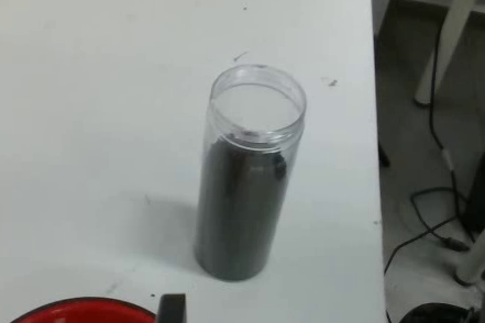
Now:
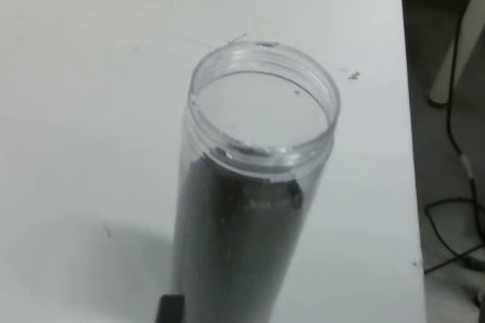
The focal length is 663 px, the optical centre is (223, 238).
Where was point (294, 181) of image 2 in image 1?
[278, 153]
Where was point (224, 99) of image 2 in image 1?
[233, 101]
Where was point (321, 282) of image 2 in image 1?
[305, 236]
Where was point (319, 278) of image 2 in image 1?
[304, 233]
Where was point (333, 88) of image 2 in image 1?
[303, 93]
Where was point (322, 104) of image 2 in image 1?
[296, 103]
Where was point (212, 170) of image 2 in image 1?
[226, 147]
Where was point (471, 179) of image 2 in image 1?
[451, 171]
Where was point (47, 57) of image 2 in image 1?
[96, 72]
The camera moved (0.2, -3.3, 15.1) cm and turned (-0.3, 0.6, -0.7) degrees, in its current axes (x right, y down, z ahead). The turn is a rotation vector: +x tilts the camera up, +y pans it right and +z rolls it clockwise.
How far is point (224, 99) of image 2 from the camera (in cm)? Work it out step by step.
Same point in image 1: (233, 101)
Lens distortion: small
Corrected for the turn = (233, 101) rotated by (0.3, -0.6, 0.7) degrees = (228, 97)
Shift in x = 228 - 224 = 4 px, too small to triangulate
Depth by eye ~ 26.1 cm
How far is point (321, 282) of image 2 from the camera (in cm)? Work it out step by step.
Same point in image 1: (305, 236)
Lens distortion: small
Corrected for the turn = (305, 236) rotated by (0.3, -0.6, 0.7) degrees = (298, 233)
Shift in y = 233 - 282 = -49 px
Pixels from centre = 233 - 238 = -5 px
Depth = (focal length * move down - pixels from centre * move ahead) / shift = (663 * (-3.3) - (-5) * 15.1) / (-49) = (-2187.9 - (-75.5)) / (-49) = -2112.4 / (-49) = 43.1 cm
